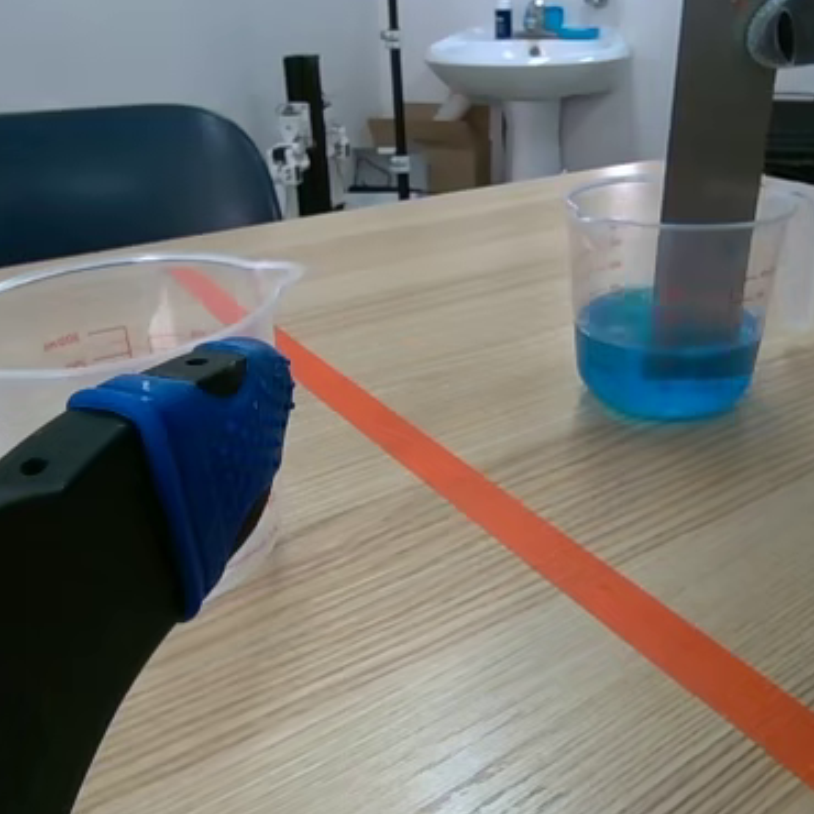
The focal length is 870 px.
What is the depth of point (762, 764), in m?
0.202
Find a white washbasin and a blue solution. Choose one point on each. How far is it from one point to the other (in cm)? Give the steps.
White washbasin: at (480, 67), depth ≈ 247.6 cm
Blue solution: at (647, 381), depth ≈ 35.0 cm
Offset across the image ≈ 93.3 cm
Depth offset = 247.6 - 35.0 = 212.6 cm
Straight-line distance = √(offset across the image² + depth offset²) = √(93.3² + 212.6²) = 232.2 cm
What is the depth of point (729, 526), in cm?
29.2
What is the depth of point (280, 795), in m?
0.194
